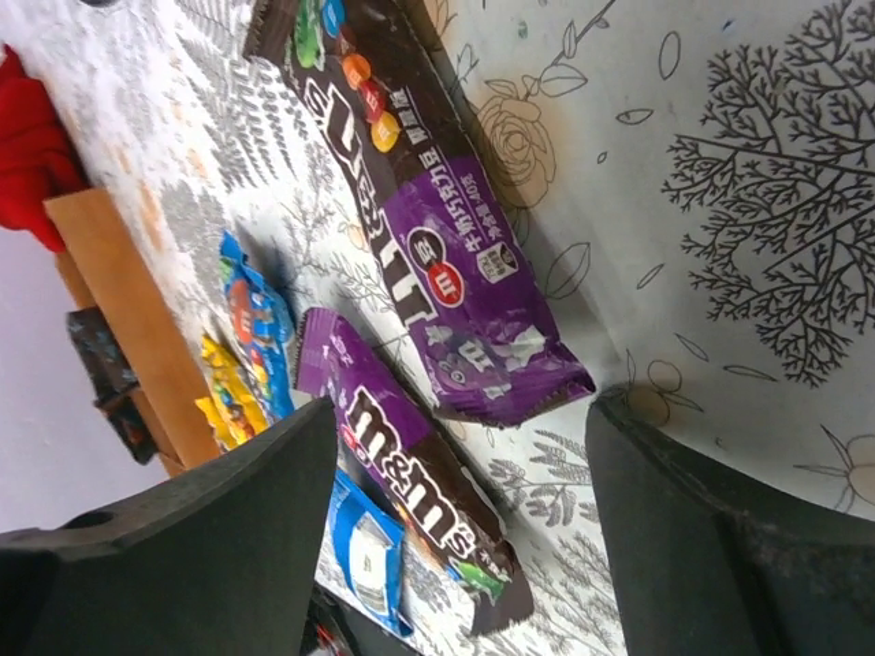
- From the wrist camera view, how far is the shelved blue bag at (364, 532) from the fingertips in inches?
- ~6.9 inches.
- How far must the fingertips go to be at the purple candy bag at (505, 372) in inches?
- ~0.6 inches.
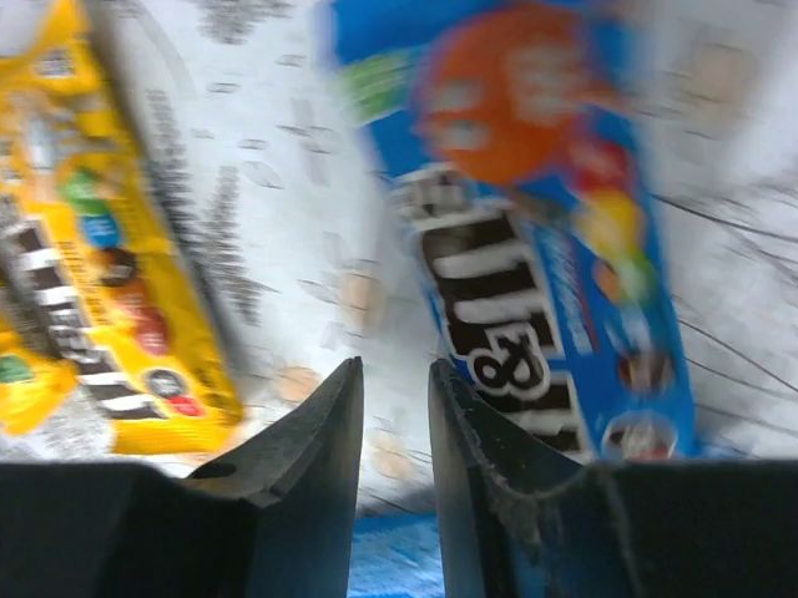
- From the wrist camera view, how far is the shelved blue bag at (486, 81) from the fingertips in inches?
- ~3.1 inches.
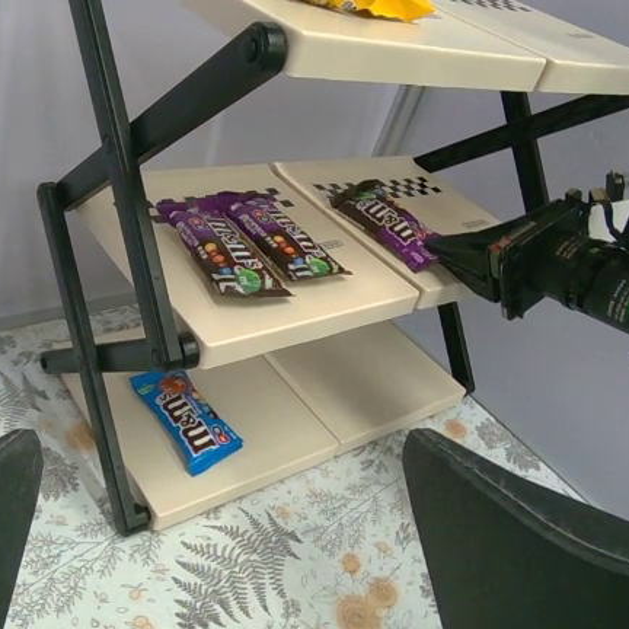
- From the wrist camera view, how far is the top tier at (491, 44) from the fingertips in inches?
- ~15.4 inches.
